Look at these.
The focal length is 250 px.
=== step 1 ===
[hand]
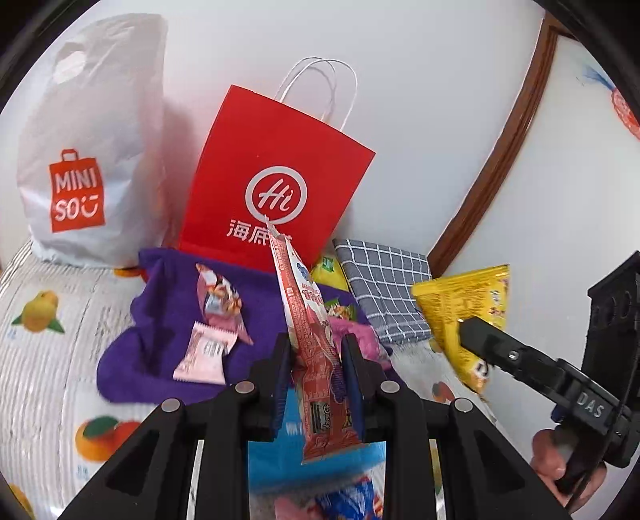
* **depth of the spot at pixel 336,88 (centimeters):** 33
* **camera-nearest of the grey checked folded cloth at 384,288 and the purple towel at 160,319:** purple towel
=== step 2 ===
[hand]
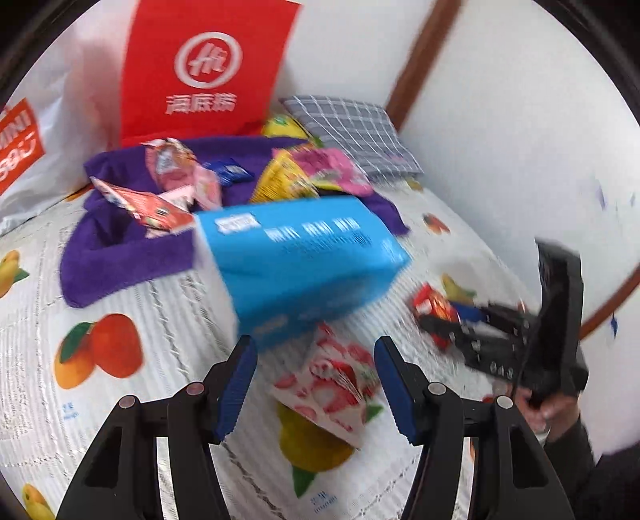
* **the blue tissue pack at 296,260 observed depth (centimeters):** 15
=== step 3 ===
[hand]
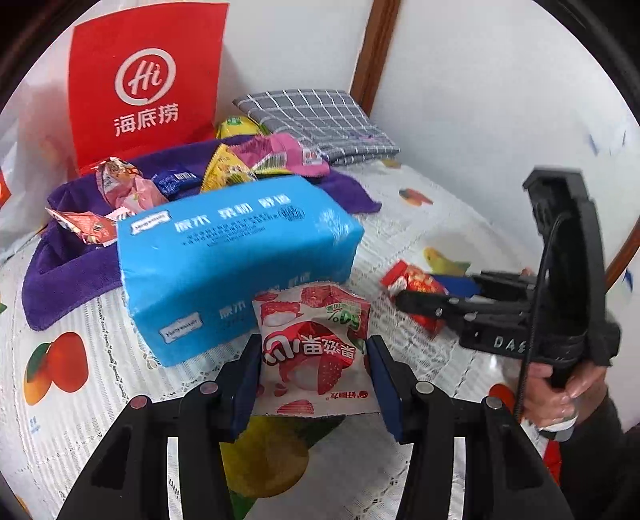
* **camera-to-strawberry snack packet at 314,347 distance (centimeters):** 10
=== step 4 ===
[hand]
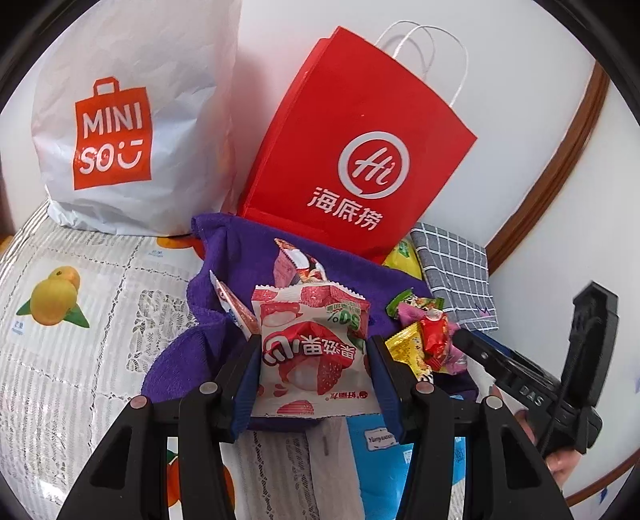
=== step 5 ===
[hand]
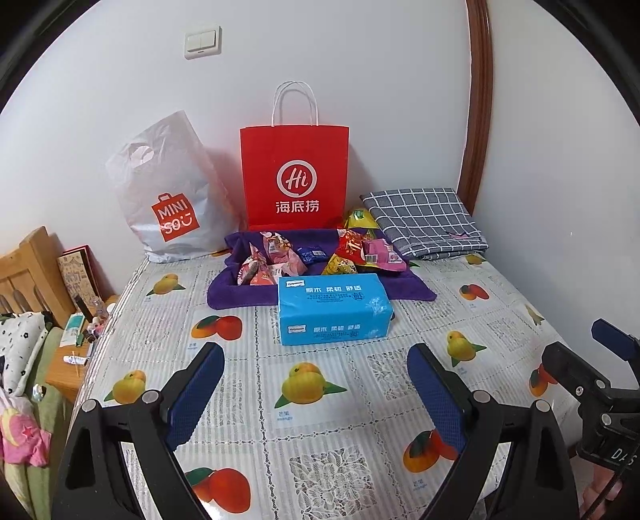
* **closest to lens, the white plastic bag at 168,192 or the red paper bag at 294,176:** white plastic bag
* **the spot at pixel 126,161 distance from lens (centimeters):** 33
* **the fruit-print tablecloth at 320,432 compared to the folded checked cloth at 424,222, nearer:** fruit-print tablecloth
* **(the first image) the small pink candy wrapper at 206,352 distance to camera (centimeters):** 23
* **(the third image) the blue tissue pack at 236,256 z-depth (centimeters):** 12
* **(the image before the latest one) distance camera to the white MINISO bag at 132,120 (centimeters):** 12
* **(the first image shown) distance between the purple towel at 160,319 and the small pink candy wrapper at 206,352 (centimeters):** 7
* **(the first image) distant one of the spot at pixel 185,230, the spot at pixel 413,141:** spot at pixel 413,141
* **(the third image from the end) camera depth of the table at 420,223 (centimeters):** 30
